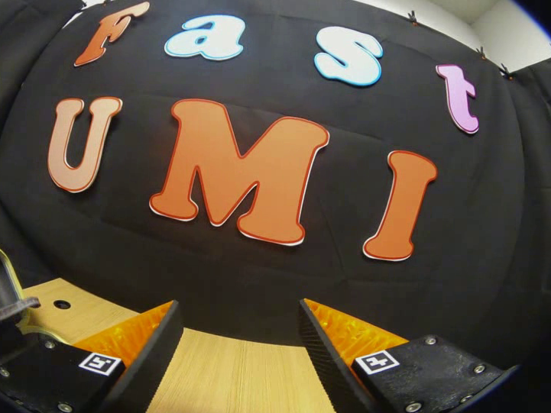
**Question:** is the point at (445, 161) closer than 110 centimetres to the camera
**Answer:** Yes.

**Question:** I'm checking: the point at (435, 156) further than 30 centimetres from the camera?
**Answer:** Yes.

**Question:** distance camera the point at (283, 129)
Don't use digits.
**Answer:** Fifty centimetres.

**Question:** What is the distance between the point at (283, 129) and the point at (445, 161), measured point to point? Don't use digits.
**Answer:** Forty-five centimetres.

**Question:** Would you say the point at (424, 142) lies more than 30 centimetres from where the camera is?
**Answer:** Yes.

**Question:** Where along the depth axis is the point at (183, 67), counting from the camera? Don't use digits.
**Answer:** Forty-nine centimetres.

